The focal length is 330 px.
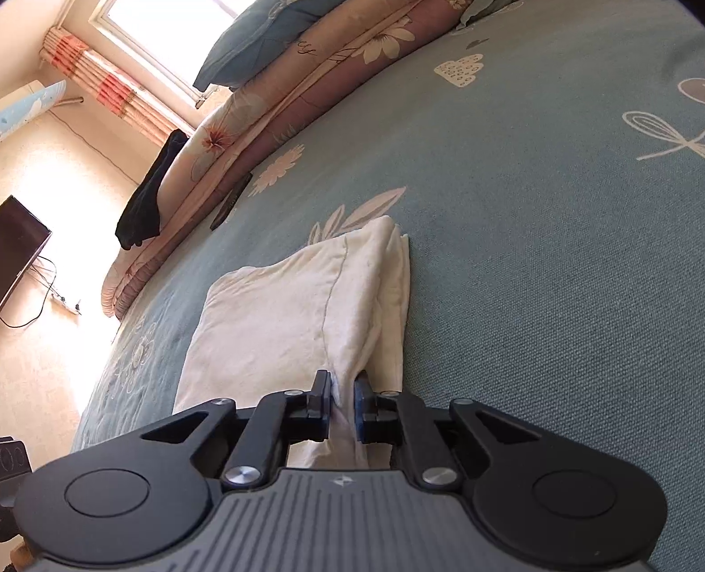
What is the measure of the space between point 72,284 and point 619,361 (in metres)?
2.244

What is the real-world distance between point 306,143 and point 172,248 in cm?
64.8

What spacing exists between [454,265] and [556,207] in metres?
0.070

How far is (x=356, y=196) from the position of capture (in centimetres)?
31.5

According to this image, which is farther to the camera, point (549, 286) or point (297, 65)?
point (297, 65)

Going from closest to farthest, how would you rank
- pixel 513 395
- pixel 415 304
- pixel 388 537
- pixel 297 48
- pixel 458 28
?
pixel 388 537, pixel 513 395, pixel 415 304, pixel 458 28, pixel 297 48

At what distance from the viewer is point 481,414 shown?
0.259 ft

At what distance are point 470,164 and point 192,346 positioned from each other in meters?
0.280

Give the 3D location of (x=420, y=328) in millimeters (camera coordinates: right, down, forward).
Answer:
(36, 22, 172)

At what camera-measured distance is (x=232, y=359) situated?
0.732 ft

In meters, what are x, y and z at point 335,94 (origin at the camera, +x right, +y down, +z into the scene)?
(-0.037, -0.443, 0.679)

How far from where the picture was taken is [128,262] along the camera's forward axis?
3.287ft

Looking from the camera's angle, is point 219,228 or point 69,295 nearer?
point 219,228

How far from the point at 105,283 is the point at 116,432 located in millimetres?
925

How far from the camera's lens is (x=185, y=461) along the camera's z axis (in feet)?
0.179

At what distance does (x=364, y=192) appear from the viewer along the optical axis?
1.010 ft

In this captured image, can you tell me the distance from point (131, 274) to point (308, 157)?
93.1 cm

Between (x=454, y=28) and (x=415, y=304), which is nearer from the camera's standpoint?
(x=415, y=304)

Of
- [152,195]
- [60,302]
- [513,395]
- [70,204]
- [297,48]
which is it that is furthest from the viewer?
[70,204]

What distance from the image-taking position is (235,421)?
0.267ft

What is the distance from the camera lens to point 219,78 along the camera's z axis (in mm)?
589

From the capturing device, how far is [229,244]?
0.523 m

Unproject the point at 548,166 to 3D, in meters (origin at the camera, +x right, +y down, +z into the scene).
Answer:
(0.124, -0.077, 0.175)
